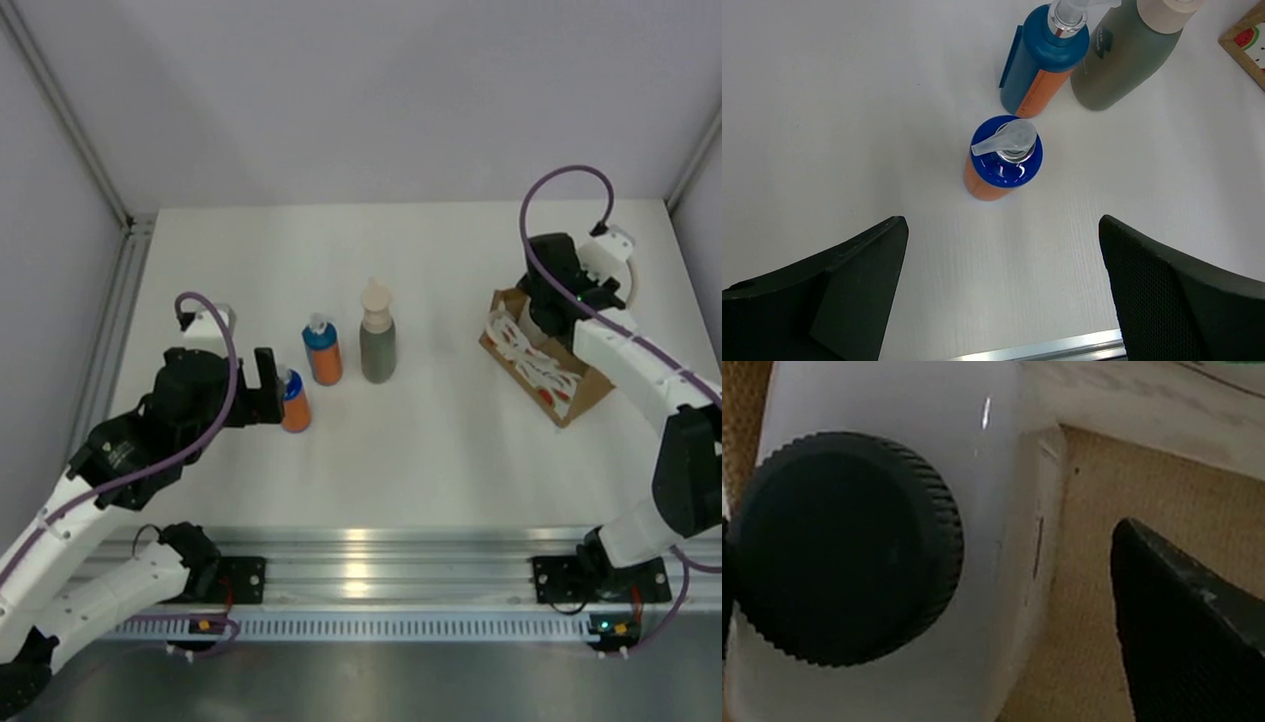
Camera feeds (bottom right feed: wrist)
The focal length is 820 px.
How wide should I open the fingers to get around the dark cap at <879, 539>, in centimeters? about 3.6 centimeters
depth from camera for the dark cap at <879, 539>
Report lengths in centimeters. about 12.3 centimeters
